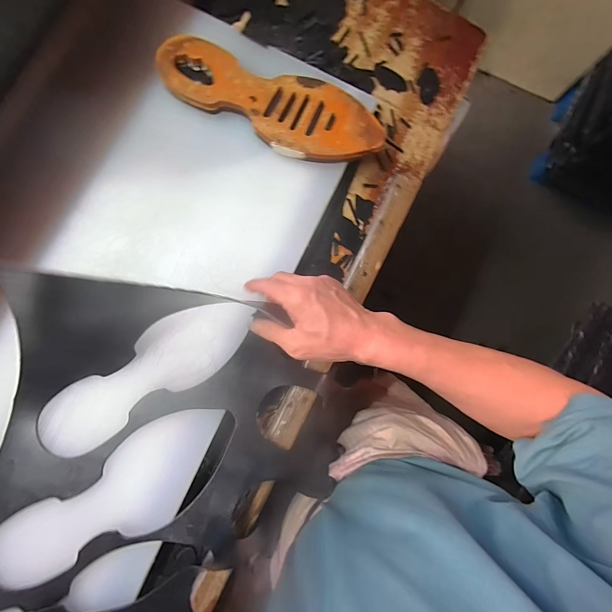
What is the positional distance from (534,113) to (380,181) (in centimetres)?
131.7

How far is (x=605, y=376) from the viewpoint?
3.561 ft

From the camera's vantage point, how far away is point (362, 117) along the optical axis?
0.409 metres

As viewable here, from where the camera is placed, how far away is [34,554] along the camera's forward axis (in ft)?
1.150

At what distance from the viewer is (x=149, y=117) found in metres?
0.401

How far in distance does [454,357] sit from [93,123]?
0.569 meters

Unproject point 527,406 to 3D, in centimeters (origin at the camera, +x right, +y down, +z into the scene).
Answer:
(20.5, 9.3, 29.3)

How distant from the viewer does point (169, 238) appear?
400 millimetres

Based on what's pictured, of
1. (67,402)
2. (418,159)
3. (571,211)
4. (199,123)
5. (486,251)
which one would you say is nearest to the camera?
(67,402)

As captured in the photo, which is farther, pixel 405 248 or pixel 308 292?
pixel 405 248

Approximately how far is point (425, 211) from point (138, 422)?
1.598 m

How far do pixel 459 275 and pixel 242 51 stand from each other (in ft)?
4.617

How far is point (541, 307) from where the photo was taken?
1283 mm

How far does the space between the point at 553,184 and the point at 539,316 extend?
0.536 meters

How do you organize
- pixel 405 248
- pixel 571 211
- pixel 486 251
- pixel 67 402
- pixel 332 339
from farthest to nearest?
pixel 405 248 → pixel 486 251 → pixel 571 211 → pixel 67 402 → pixel 332 339

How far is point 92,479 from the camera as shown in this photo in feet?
1.187

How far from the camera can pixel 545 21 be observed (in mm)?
1208

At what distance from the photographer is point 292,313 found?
0.316m

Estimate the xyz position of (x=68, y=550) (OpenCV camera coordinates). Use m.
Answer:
(-0.264, 0.272, 0.354)

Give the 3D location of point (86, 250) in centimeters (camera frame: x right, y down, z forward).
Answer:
(-27.0, -6.8, 39.0)

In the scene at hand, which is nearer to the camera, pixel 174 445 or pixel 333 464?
pixel 174 445

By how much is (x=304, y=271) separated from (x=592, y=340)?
4.163 ft

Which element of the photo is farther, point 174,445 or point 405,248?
point 405,248
